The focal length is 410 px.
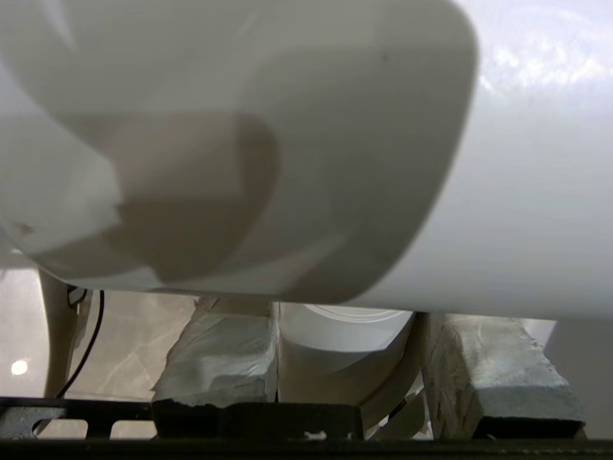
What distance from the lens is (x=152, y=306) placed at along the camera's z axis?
949 mm

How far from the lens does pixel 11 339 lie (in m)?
0.64

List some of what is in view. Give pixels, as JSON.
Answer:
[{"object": "white plastic hair dryer", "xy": [280, 160]}]

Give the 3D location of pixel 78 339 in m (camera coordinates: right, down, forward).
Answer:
(-0.431, 0.207, 0.774)

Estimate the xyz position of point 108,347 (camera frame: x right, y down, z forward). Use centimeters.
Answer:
(-45.0, 26.7, 93.0)

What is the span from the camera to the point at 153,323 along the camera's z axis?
3.142 ft

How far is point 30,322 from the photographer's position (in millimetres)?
643

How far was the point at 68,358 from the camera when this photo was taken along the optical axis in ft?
2.43

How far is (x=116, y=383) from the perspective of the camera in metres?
0.95

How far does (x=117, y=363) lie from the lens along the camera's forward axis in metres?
0.94

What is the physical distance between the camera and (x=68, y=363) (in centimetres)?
74.5
